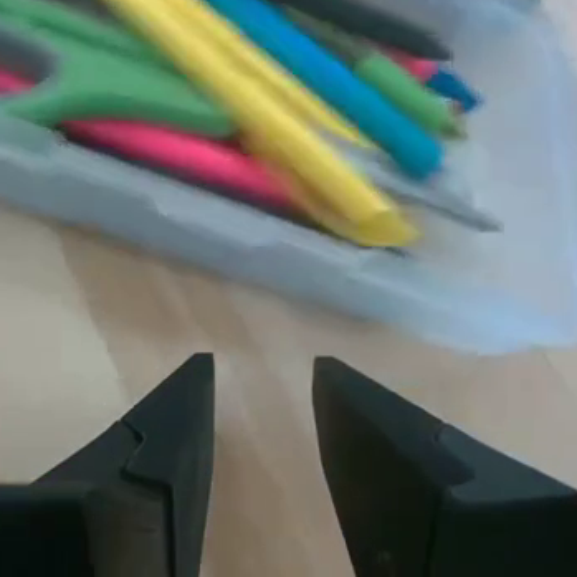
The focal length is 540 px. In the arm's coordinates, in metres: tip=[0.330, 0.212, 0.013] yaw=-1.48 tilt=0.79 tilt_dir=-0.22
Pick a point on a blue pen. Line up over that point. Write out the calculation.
Blue pen: at (321, 71)
Spot straight below the gripper: (218, 402)
Error right in the image: about 0.021 m
Error up in the image: about 0.089 m
Image right, in the arm's axes = (cos(yaw), sin(yaw)) = (cos(-1.48), sin(-1.48)) = (0.091, -0.996)
Image up, in the arm's axes = (-sin(yaw), cos(yaw)) = (0.996, 0.091)
Move = error right * image right + error up * image up = 0.021 * (0.091, -0.996) + 0.089 * (0.996, 0.091) = (0.091, -0.013) m
Target = tip + move = (0.330, 0.212) + (0.091, -0.013) = (0.421, 0.199) m
Length of the move = sqrt(0.091^2 + (-0.013)^2) = 0.092 m
Lined up before the move (within 0.02 m)? 0.092 >= 0.02, so no
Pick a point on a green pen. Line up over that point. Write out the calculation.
Green pen: at (429, 108)
Spot straight below the gripper: (218, 402)
Error right in the image: about 0.056 m
Error up in the image: about 0.084 m
Image right, in the arm's axes = (cos(yaw), sin(yaw)) = (cos(-1.48), sin(-1.48)) = (0.091, -0.996)
Image up, in the arm's axes = (-sin(yaw), cos(yaw)) = (0.996, 0.091)
Move = error right * image right + error up * image up = 0.056 * (0.091, -0.996) + 0.084 * (0.996, 0.091) = (0.089, -0.048) m
Target = tip + move = (0.330, 0.212) + (0.089, -0.048) = (0.419, 0.164) m
Length of the move = sqrt(0.089^2 + (-0.048)^2) = 0.101 m
Lined up before the move (within 0.02 m)? 0.101 >= 0.02, so no
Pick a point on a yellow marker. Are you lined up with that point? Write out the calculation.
Yellow marker: at (339, 190)
Spot straight below the gripper: (218, 402)
Error right in the image: about 0.024 m
Error up in the image: about 0.051 m
Image right, in the arm's axes = (cos(yaw), sin(yaw)) = (cos(-1.48), sin(-1.48)) = (0.091, -0.996)
Image up, in the arm's axes = (-sin(yaw), cos(yaw)) = (0.996, 0.091)
Move = error right * image right + error up * image up = 0.024 * (0.091, -0.996) + 0.051 * (0.996, 0.091) = (0.053, -0.019) m
Target = tip + move = (0.330, 0.212) + (0.053, -0.019) = (0.383, 0.193) m
Length of the move = sqrt(0.053^2 + (-0.019)^2) = 0.056 m
Lined up (within 0.02 m)? 0.056 >= 0.02, so no
